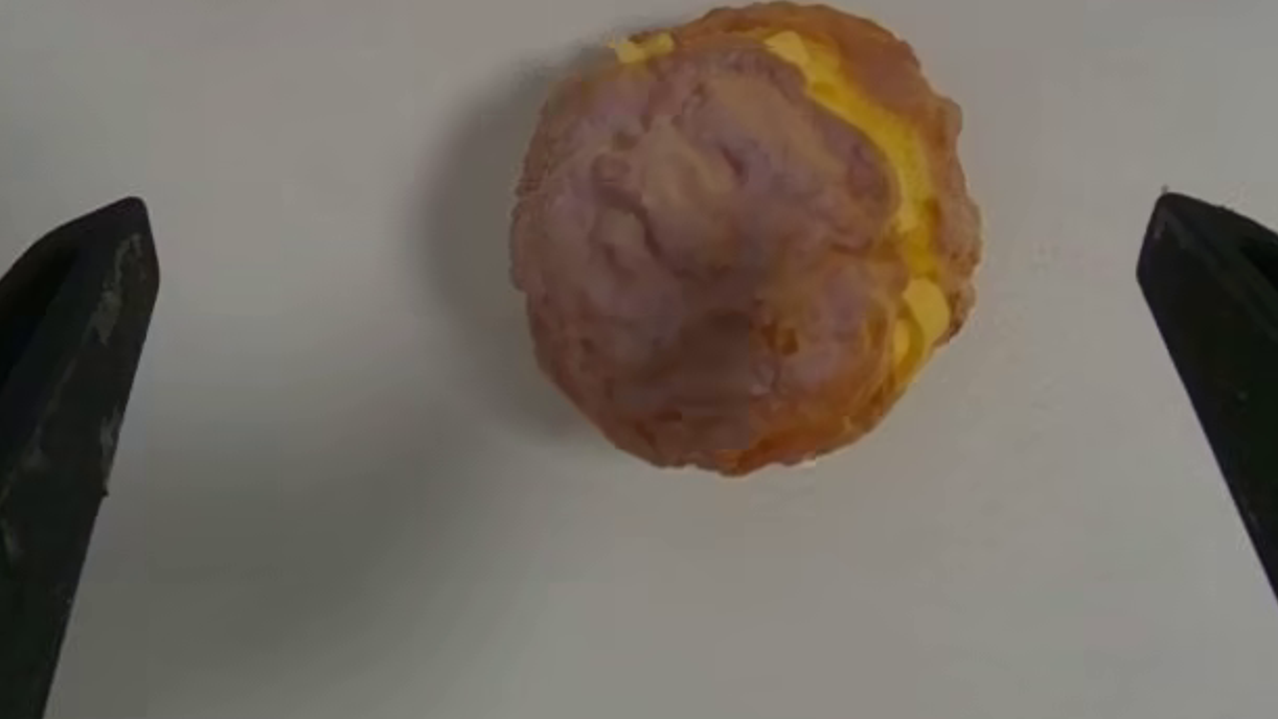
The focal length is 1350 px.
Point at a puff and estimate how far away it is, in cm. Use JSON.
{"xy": [747, 237], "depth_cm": 19.0}
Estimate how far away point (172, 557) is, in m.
0.263
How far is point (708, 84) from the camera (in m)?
0.199
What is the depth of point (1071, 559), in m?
0.240
